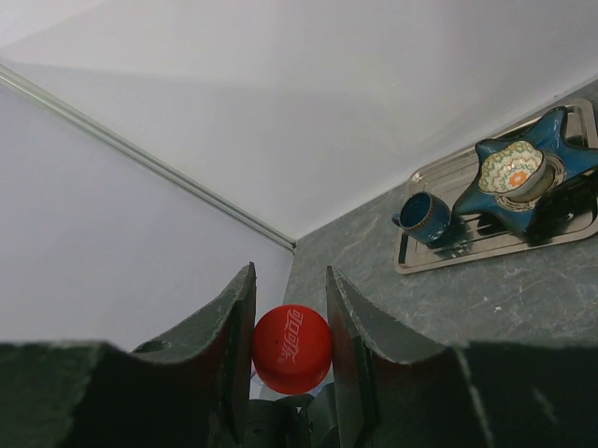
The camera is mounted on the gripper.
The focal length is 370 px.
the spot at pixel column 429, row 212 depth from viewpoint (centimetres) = 63
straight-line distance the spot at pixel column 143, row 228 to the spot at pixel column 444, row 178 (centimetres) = 73
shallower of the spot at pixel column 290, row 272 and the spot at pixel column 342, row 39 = spot at pixel column 342, row 39
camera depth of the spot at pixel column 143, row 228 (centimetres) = 94
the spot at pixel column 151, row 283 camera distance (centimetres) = 90
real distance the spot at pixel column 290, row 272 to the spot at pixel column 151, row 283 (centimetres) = 38
